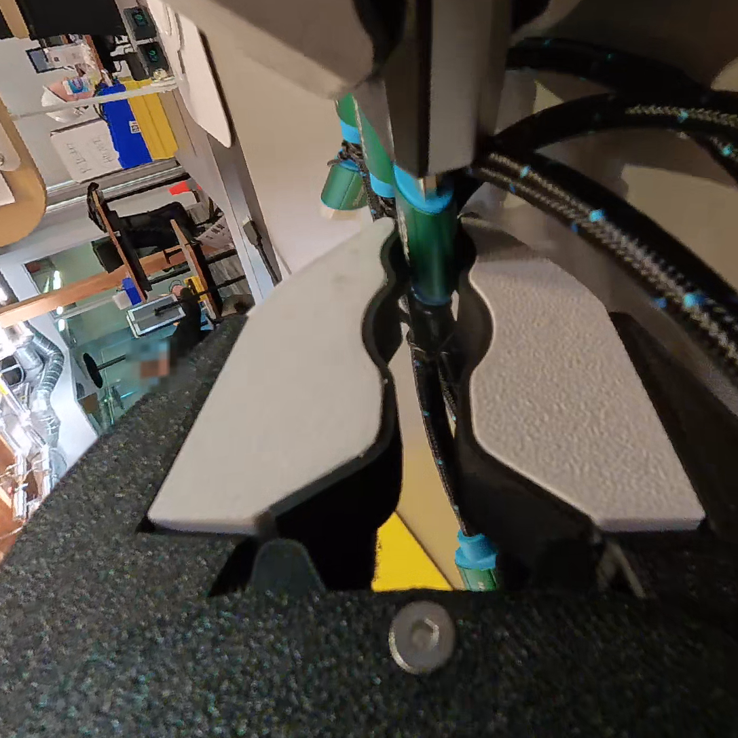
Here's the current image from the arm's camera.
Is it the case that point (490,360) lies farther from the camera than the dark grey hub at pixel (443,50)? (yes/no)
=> Yes
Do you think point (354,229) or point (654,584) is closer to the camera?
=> Point (654,584) is the nearer one.
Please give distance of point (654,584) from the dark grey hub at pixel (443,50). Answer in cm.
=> Roughly 6.4cm.
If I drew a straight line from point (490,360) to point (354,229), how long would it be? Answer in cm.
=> Just about 19.8cm.
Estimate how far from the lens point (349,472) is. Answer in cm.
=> Roughly 7.3cm from the viewpoint.
